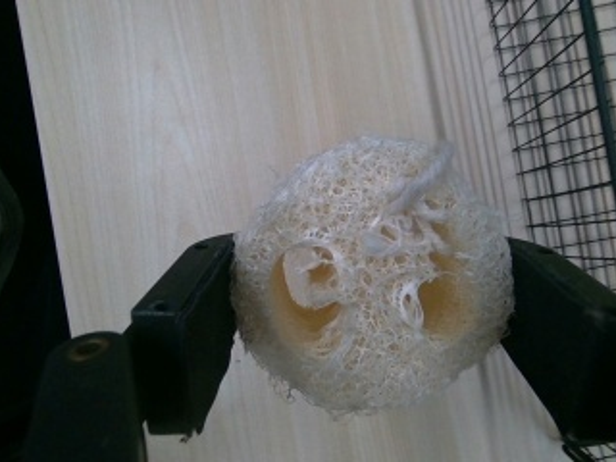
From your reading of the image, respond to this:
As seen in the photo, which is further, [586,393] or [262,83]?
[262,83]

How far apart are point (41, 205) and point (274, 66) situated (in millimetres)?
227

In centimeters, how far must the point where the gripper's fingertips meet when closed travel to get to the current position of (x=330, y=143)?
11.7

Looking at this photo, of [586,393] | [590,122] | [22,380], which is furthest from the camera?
[22,380]

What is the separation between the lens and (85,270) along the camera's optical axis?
222 millimetres

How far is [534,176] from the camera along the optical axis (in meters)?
0.210

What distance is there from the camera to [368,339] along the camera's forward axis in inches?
3.20

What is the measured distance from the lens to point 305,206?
0.082 meters

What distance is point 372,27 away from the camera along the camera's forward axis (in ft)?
0.710

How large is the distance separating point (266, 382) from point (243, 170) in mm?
110

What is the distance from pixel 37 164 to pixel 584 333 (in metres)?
0.371

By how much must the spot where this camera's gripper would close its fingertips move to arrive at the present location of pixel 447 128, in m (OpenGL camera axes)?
(0.059, 0.062, -0.101)

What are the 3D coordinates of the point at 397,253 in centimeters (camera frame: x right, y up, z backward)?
(1.7, -0.4, -8.1)

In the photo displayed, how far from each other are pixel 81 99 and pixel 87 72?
15mm

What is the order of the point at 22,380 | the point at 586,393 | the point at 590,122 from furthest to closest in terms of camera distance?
1. the point at 22,380
2. the point at 590,122
3. the point at 586,393

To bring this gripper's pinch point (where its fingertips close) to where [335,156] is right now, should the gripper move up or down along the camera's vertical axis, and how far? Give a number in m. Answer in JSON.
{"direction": "up", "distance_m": 0.023}

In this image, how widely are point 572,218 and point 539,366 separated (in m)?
0.162

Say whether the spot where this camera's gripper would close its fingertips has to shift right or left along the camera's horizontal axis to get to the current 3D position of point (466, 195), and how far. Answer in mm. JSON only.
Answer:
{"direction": "right", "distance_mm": 19}

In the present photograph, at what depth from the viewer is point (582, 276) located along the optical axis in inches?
2.99

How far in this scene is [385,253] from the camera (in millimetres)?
80

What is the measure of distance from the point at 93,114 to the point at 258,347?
189 mm

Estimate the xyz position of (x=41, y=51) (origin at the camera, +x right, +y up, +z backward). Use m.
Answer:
(-0.141, 0.095, -0.225)

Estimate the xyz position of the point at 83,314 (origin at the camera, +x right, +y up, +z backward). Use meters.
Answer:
(-0.117, -0.044, -0.222)

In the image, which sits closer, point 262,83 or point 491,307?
point 491,307

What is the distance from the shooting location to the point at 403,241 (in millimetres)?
81

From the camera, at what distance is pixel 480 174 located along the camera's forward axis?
0.212 m
